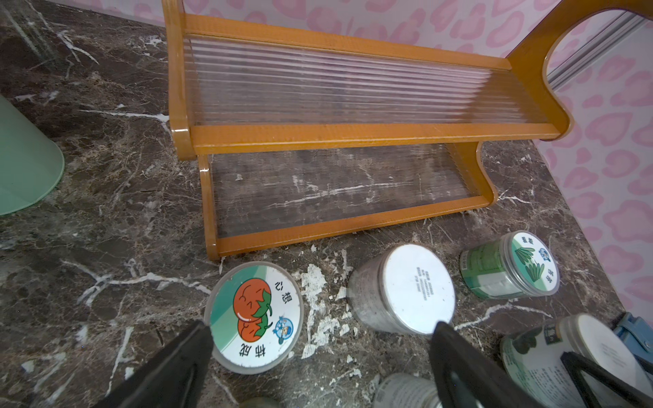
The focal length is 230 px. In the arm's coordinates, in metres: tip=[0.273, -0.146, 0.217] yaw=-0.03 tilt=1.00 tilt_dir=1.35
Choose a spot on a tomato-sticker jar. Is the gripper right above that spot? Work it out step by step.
Tomato-sticker jar: at (255, 306)
Spot straight below the gripper: (281, 336)
Gap right in the picture: about -0.024 m
Gap up in the picture: about 0.020 m
Picture right, in the arm's axes = (cos(yaw), sin(yaw)) = (cos(-0.03), sin(-0.03)) = (1.000, -0.030)
Picture up, in the arm's axes = (-sin(yaw), cos(yaw)) = (0.030, 1.000)
Move = gap right * picture right + gap up * picture up = -0.024 * (1.000, -0.030) + 0.020 * (0.030, 1.000) = (-0.023, 0.021) m
Goal = tip + move = (0.273, -0.146) + (-0.023, 0.021) = (0.250, -0.125) m
Length of the move = sqrt((-0.023)^2 + 0.021^2) = 0.031 m
Lined up (within 0.02 m)? 0.031 >= 0.02, so no
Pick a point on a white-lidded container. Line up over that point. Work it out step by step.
White-lidded container: at (400, 289)
Spot straight below the gripper: (281, 336)
Gap right in the picture: about 0.113 m
Gap up in the picture: about 0.036 m
Picture right, in the arm's axes = (cos(yaw), sin(yaw)) = (cos(-0.03), sin(-0.03)) = (1.000, -0.030)
Picture up, in the arm's axes = (-sin(yaw), cos(yaw)) = (0.030, 1.000)
Move = gap right * picture right + gap up * picture up = 0.113 * (1.000, -0.030) + 0.036 * (0.030, 1.000) = (0.114, 0.033) m
Goal = tip + move = (0.273, -0.146) + (0.114, 0.033) = (0.387, -0.113) m
Length of the move = sqrt(0.114^2 + 0.033^2) = 0.119 m
Lined up already (within 0.02 m)? 0.119 >= 0.02, so no
